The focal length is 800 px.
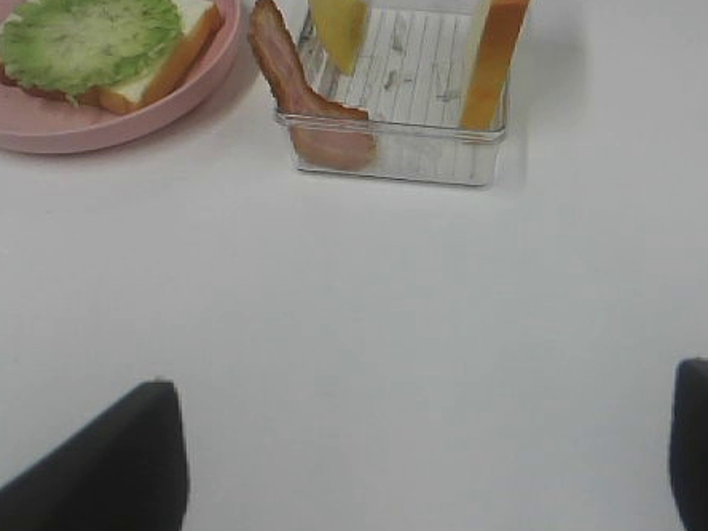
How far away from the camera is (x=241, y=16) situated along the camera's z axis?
1.898 ft

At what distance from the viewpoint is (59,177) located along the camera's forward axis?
1.611 feet

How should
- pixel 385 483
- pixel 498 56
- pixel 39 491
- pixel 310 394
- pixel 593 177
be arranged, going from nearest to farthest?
pixel 39 491 < pixel 385 483 < pixel 310 394 < pixel 498 56 < pixel 593 177

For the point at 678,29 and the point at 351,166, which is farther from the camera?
the point at 678,29

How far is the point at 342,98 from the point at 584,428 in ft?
0.868

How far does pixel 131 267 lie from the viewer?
448 mm

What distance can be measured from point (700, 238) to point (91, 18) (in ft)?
1.337

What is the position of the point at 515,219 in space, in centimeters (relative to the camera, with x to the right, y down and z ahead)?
(9.4, -2.7, 45.5)

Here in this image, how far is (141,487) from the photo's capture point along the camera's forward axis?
0.354 feet

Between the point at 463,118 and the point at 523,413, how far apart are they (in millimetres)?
183

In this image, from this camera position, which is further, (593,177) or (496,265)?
(593,177)

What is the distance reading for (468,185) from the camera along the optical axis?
18.54 inches

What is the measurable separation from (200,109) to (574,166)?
0.796 ft

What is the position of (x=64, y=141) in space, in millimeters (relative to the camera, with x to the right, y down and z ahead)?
(-168, -73, 478)

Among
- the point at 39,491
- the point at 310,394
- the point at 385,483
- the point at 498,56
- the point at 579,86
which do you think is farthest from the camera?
the point at 579,86

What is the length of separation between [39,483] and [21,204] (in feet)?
1.380

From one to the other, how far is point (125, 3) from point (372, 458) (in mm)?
354

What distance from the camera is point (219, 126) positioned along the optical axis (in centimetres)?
51.2

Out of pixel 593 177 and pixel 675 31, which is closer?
pixel 593 177

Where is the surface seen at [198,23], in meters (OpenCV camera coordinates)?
(-0.104, -0.163, 0.538)

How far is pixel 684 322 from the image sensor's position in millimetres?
407

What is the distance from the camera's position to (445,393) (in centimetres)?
39.1

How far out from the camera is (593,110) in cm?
50.6
